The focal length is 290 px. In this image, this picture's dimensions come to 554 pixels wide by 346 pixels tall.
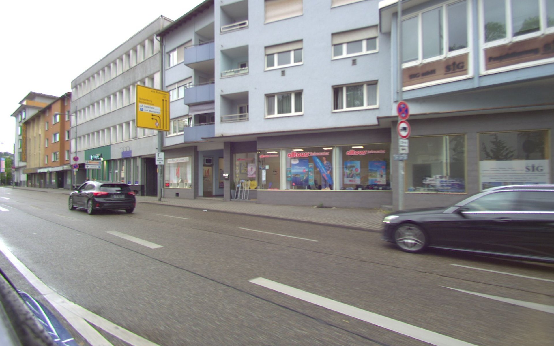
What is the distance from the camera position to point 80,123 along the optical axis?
1479 inches

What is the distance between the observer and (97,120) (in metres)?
33.0

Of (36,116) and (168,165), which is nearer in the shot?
(168,165)

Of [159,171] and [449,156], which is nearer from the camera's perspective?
[449,156]

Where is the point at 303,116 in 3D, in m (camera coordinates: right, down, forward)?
(1.70, -3.01, 15.90)

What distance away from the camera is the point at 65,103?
1645 inches

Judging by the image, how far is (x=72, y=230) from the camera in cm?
806

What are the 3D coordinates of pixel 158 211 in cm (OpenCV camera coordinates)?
(-583, 196, 1472)

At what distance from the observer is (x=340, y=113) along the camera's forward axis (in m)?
15.1

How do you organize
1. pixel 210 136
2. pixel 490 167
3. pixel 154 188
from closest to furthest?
pixel 490 167 < pixel 210 136 < pixel 154 188

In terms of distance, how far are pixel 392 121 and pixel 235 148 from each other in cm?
994

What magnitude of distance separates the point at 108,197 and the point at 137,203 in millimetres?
1210

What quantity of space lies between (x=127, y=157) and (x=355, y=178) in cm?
2235

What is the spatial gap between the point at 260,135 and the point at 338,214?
6659mm

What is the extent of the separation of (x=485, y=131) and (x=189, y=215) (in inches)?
497

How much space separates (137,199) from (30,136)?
59111mm

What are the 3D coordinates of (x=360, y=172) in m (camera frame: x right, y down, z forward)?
(4.50, 0.02, 14.69)

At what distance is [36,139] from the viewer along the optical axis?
2054 inches

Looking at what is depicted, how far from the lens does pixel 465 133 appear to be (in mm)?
11644

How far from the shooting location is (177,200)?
21.0 m

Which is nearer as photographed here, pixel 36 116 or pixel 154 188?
pixel 154 188

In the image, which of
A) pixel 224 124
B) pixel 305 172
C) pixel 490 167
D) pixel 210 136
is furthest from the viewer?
pixel 210 136

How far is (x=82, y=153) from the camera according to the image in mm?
36126
